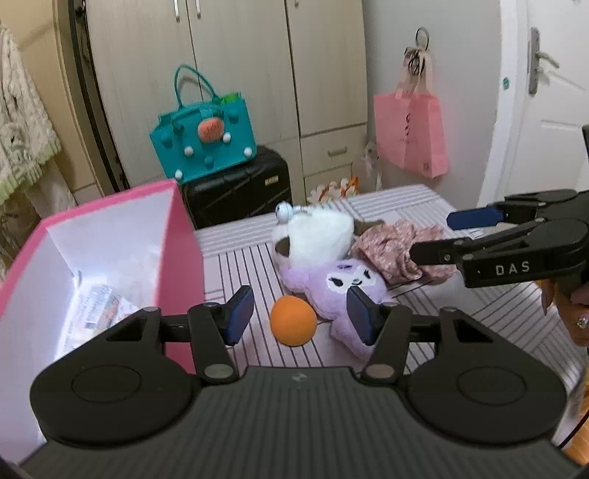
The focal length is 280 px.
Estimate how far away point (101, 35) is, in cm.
55.5
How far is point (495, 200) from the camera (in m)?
0.737
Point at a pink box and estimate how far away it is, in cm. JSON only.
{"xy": [110, 251], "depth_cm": 28.5}
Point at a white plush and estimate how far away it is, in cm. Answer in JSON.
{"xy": [317, 236], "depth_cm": 26.1}
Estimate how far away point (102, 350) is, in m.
0.056
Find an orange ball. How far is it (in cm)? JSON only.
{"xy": [293, 321], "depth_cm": 21.6}
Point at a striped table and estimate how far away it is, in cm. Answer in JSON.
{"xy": [372, 206], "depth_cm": 39.7}
